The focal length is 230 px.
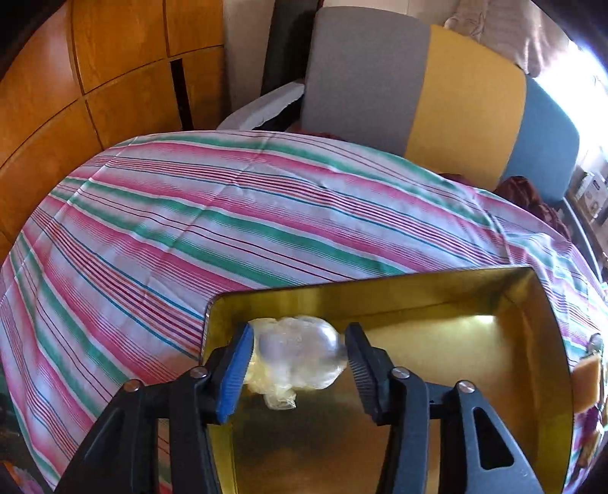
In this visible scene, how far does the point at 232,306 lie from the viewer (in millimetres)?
125

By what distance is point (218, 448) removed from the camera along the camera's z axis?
9.7cm

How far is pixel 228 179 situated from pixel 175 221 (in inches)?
3.26

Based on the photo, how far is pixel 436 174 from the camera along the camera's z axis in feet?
0.902

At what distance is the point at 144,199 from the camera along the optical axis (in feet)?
0.809

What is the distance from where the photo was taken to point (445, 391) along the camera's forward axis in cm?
6.4

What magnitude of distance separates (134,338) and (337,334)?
0.532 ft

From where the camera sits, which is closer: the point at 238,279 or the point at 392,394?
the point at 392,394

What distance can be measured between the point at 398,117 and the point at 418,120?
0.067 meters

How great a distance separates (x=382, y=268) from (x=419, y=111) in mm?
675

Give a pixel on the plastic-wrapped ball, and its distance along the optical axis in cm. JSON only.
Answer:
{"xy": [300, 357], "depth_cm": 11.0}

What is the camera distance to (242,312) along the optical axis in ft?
0.429

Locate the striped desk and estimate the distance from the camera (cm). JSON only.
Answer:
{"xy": [190, 236], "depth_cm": 21.1}

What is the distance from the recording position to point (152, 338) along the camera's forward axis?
0.505 ft

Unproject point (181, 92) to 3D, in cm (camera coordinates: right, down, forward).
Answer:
(-46.0, -68.2, 64.5)

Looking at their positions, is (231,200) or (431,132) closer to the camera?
(231,200)

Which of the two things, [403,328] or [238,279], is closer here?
[403,328]

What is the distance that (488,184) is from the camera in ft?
1.940

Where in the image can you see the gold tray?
[547, 380]

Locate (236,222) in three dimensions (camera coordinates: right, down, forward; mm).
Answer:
(-61, -42, 221)
